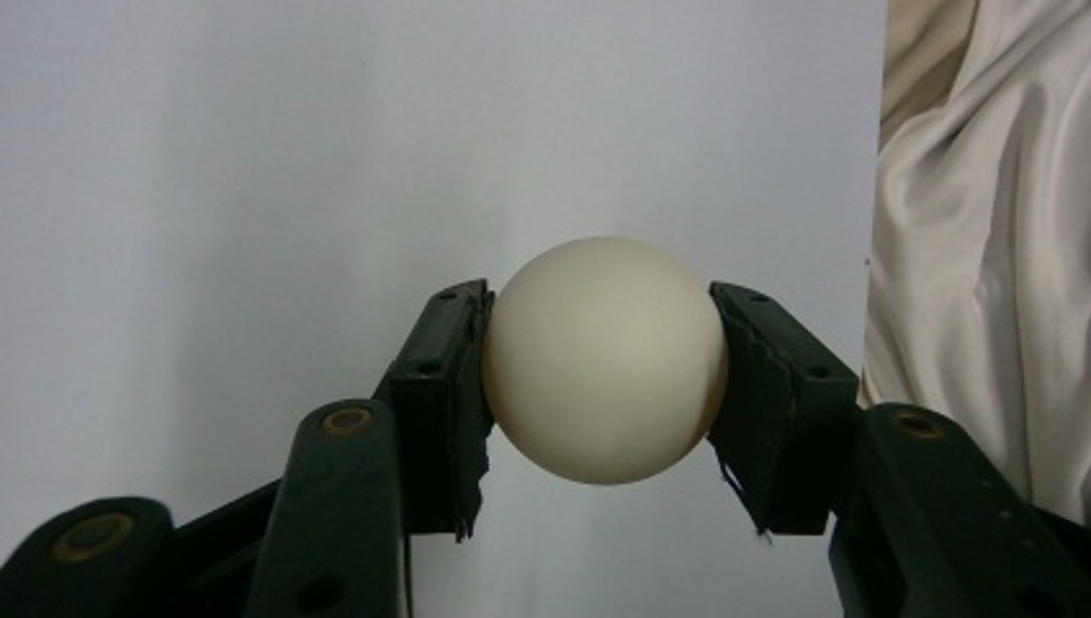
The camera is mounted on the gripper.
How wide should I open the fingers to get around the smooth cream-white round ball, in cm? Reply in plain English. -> A gripper closing on the smooth cream-white round ball needs an opening of about 3.3 centimeters.
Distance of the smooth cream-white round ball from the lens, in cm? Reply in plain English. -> The camera depth at the smooth cream-white round ball is 7.1 centimeters.
